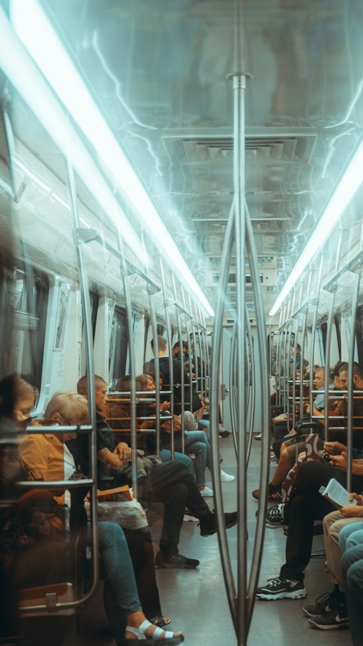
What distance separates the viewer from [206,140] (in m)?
2.95

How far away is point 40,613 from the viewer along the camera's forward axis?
250 cm

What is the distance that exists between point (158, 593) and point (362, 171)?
2.16m

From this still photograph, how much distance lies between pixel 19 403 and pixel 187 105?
119 cm

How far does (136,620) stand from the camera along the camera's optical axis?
2.96 metres

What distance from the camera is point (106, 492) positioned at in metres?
3.31

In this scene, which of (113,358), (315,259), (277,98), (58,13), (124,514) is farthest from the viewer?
(113,358)

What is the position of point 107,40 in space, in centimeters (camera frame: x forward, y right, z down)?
(234, -21, -81)

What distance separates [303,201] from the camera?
11.5ft

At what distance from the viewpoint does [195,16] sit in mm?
2213

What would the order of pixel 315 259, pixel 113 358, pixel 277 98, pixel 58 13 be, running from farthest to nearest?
pixel 113 358 → pixel 315 259 → pixel 277 98 → pixel 58 13

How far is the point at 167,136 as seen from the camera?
115 inches

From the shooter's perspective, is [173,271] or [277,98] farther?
[173,271]

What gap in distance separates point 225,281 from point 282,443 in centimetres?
403

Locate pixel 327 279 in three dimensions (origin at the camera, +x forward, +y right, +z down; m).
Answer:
(4.75, 0.91, -0.26)

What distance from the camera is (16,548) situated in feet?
7.84

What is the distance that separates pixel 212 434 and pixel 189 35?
1161mm

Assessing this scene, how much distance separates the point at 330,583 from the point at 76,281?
229cm

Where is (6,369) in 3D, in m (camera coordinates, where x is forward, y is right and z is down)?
(3.22, -0.74, 0.20)

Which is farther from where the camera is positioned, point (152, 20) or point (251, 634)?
point (251, 634)

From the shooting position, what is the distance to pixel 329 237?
4.16m

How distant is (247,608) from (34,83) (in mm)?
1714
